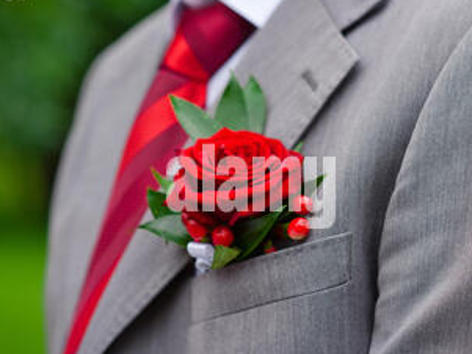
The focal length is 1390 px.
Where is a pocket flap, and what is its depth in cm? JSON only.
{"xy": [272, 278], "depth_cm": 79.1}
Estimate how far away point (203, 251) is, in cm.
80.1
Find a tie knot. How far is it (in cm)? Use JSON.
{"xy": [206, 39], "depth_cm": 91.5}
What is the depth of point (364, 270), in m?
0.78
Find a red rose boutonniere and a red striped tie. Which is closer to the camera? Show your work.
Red rose boutonniere: pixel (231, 184), depth ~ 78.8 cm
Red striped tie: pixel (151, 151), depth ~ 92.1 cm
Depths: 78.8 < 92.1
Closer to the camera: red rose boutonniere
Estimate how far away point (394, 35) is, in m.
0.81
